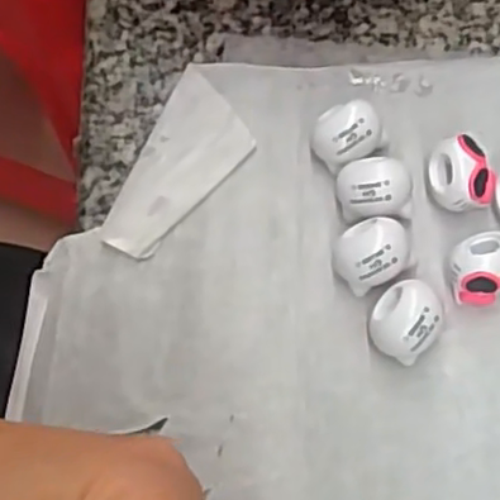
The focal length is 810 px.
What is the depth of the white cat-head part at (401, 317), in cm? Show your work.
Opposite edges: (434, 289), (378, 351)
True size ≈ 2.7 cm
Size in the image = √((434 - 378)² + (351 - 289)²) = 84 px
Distance = focal length × true size / size in the image = 810 × 2.7 / 84 = 26.0 cm
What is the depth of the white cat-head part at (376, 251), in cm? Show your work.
Opposite edges: (335, 272), (408, 233)
True size ≈ 2.8 cm
Size in the image = √((408 - 335)² + (272 - 233)²) = 83 px
Distance = focal length × true size / size in the image = 810 × 2.8 / 83 = 27.3 cm
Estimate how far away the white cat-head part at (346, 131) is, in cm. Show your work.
Opposite edges: (311, 149), (379, 118)
True size ≈ 2.6 cm
Size in the image = √((379 - 311)² + (149 - 118)²) = 75 px
Distance = focal length × true size / size in the image = 810 × 2.6 / 75 = 28.1 cm
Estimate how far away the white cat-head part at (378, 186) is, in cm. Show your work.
Opposite edges: (335, 188), (412, 188)
True size ≈ 2.6 cm
Size in the image = 412 - 335 = 77 px
Distance = focal length × true size / size in the image = 810 × 2.6 / 77 = 27.4 cm
